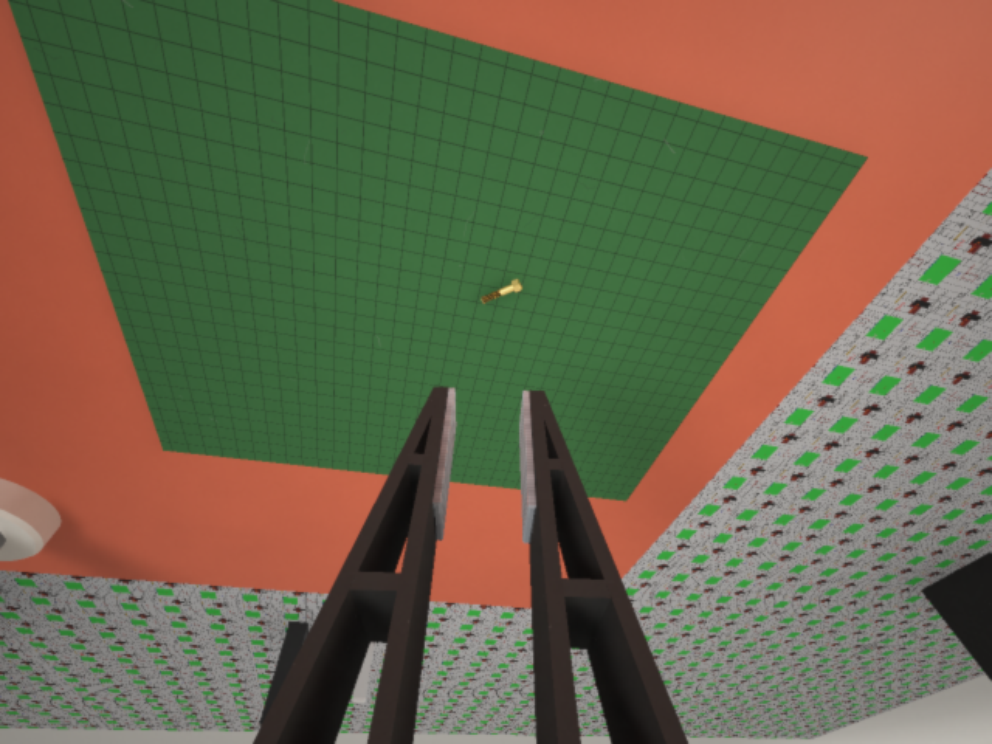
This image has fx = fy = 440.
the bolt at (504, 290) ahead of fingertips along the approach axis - 0.117 meters
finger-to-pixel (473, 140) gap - 0.130 meters
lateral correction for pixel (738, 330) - right
